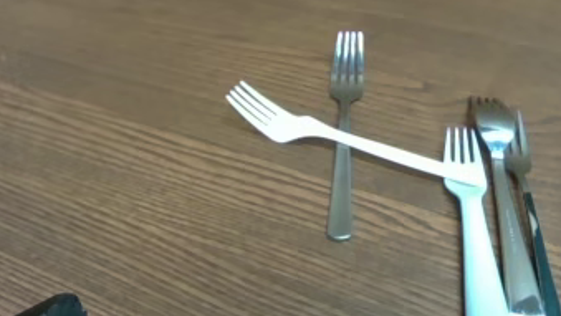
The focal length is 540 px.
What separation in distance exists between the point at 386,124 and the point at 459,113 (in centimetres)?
5.5

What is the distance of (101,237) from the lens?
0.301 metres

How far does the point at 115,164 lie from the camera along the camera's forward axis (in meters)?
0.341

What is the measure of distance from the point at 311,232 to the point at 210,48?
19.8 centimetres

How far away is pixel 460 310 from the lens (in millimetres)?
258

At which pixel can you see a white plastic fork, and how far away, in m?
(336, 134), 0.339 m

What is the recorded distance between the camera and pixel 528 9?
472 millimetres

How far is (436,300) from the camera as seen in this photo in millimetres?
262

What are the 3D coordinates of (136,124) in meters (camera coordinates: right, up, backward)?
(-0.093, 0.022, -0.367)

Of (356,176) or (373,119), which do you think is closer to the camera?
(356,176)

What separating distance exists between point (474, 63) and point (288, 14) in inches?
6.53

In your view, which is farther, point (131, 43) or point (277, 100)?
point (131, 43)

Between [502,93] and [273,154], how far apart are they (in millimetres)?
178

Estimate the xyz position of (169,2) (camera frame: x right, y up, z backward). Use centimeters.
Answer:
(-9.7, 13.9, -49.0)

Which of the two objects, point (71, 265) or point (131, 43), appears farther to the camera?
point (131, 43)

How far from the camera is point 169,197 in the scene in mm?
320

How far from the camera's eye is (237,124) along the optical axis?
1.195 feet

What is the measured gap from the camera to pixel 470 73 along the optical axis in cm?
39.9
